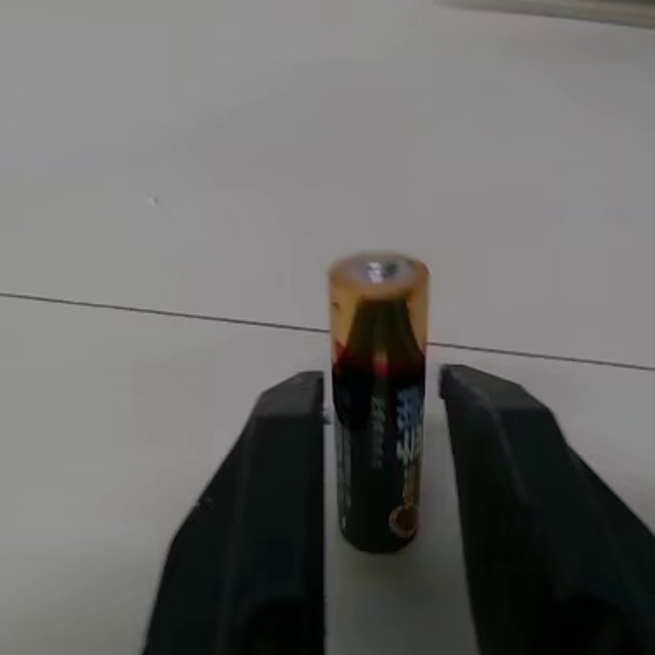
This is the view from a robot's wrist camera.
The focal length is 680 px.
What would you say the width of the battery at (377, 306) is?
12 mm
